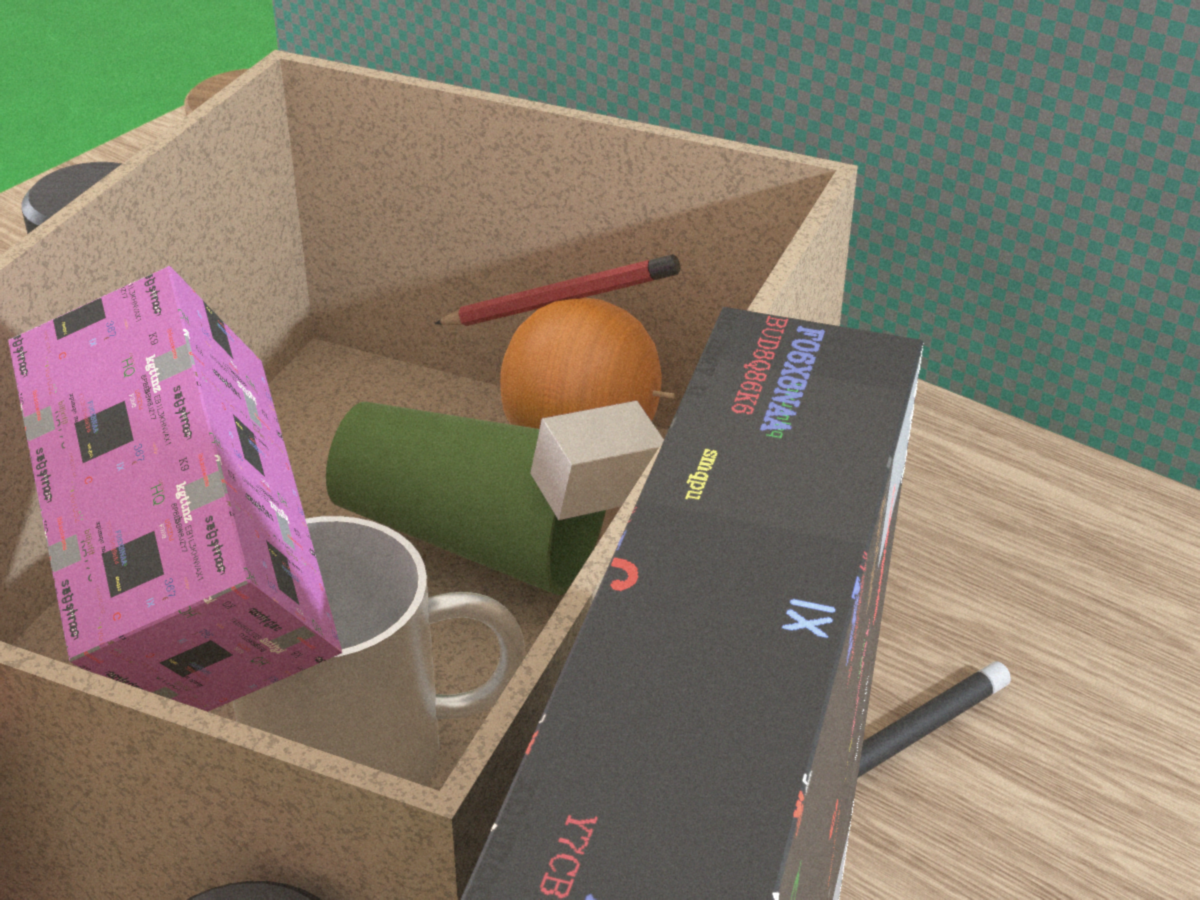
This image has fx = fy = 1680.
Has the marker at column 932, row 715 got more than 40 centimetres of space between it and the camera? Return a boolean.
True
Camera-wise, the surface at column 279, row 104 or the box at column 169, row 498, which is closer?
The box at column 169, row 498.
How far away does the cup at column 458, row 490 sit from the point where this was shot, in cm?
72.8 centimetres.
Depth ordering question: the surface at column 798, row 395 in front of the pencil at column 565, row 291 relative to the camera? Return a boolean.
True
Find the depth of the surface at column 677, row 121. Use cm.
103.5 centimetres.
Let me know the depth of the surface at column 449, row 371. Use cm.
90.8 centimetres.
